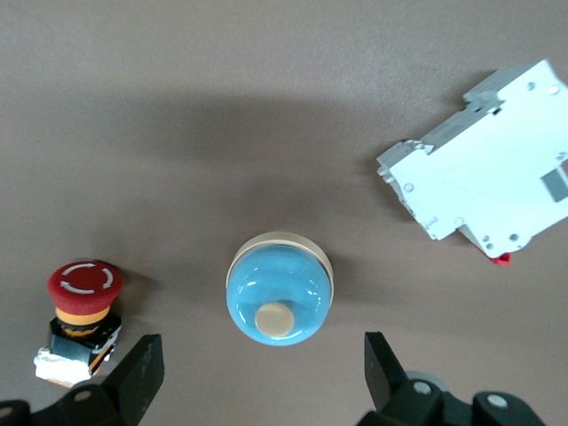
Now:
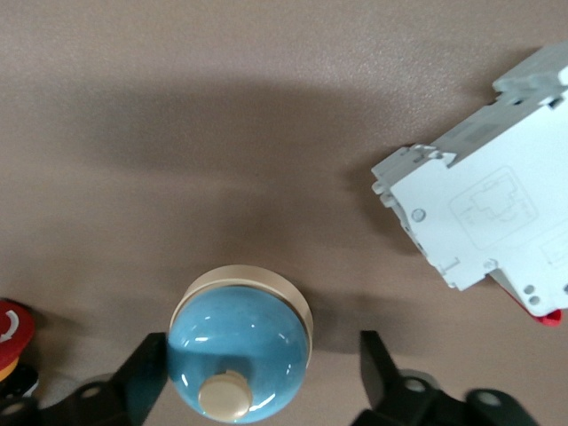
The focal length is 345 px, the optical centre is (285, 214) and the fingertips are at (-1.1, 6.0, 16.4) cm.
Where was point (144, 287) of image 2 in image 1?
[205, 250]
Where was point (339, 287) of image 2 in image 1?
[353, 248]
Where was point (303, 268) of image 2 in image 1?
[327, 233]
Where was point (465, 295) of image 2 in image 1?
[444, 252]
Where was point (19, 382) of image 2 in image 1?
[110, 323]
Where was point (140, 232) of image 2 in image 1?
[204, 208]
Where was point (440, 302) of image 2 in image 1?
[428, 258]
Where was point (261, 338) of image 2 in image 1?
[297, 281]
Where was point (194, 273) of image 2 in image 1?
[245, 238]
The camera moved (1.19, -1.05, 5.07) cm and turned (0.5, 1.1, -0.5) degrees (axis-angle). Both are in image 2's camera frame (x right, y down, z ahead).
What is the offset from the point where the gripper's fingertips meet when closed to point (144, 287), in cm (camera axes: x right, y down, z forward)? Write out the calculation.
Match in image 1: (205, 250)
Lens distortion: small
Corrected for the turn = (205, 250) rotated by (-0.5, -1.1, 0.5) degrees = (198, 252)
Shift in x = 198 - 144 = 54 px
Pixels from centre = 198 - 285 = -87 px
Depth = (focal length × move right - pixels from centre × move ahead) / shift = (345 × 1.19 - (-87) × 5.07) / 54 = (410.55 - (-441.09)) / 54 = 851.64 / 54 = 15.8 cm
Right of the camera = (x - centre x) × depth / focal length = (144 - 285) × 15.8 / 345 = -6.5 cm
Down from the camera = (y - centre y) × depth / focal length = (287 - 214) × 15.8 / 345 = 3.3 cm
Offset = (right, down, depth) - fingertips = (-6.5, 3.3, 15.8) - (-1.1, 6.0, 16.4) = (-5.4, -2.7, -0.6) cm
Between the fingers? no
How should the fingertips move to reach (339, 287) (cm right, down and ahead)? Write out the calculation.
Match in image 1: (353, 248)
Lens distortion: small
Corrected for the turn = (353, 248) rotated by (-0.5, -1.1, 0.5) degrees = (346, 251)
Shift in y = 251 - 287 = -36 px
Pixels from centre = 251 - 214 = 37 px
Depth = (focal length × move down - pixels from centre × move ahead) / shift = (345 × (-1.05) - 37 × 5.07) / (-36) = (-362.25 - 187.59) / (-36) = -549.84 / (-36) = 15.3 cm
Right of the camera = (x - centre x) × depth / focal length = (339 - 285) × 15.3 / 345 = 2.4 cm
Down from the camera = (y - centre y) × depth / focal length = (287 - 214) × 15.3 / 345 = 3.2 cm
Offset = (right, down, depth) - fingertips = (2.4, 3.2, 15.3) - (-1.1, 6.0, 16.4) = (3.5, -2.8, -1.1) cm
Between the fingers? no
